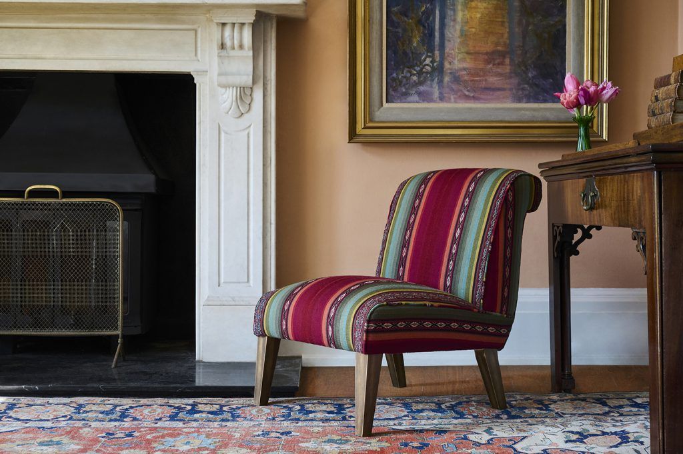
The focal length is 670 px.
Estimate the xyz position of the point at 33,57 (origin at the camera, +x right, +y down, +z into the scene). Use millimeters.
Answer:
(-1349, -741, 2930)

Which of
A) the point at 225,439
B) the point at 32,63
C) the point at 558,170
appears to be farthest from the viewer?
the point at 32,63

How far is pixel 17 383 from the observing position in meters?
2.48

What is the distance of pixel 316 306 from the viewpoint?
2.04 metres

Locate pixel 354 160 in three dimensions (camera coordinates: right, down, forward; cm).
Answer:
(6, -31, 307)

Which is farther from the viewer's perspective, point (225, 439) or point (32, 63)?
point (32, 63)

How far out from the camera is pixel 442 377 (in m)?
2.78

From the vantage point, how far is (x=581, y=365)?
302cm

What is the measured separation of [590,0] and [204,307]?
2.19 m

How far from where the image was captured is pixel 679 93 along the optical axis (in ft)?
6.57

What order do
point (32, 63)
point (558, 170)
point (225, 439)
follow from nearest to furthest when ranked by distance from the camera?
point (225, 439)
point (558, 170)
point (32, 63)

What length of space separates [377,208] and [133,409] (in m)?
1.38

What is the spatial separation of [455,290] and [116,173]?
1.64 meters

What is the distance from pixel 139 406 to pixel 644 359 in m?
2.21

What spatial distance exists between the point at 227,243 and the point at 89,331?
673 mm

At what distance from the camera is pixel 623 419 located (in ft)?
6.98

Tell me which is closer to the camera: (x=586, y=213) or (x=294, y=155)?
(x=586, y=213)

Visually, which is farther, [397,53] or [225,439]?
[397,53]

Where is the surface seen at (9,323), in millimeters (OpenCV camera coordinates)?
(-1410, 407, 2840)

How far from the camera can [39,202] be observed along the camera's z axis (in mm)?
2799

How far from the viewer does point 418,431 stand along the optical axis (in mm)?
1988

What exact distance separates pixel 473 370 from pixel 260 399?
1.05 meters

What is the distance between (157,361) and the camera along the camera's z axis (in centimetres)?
288
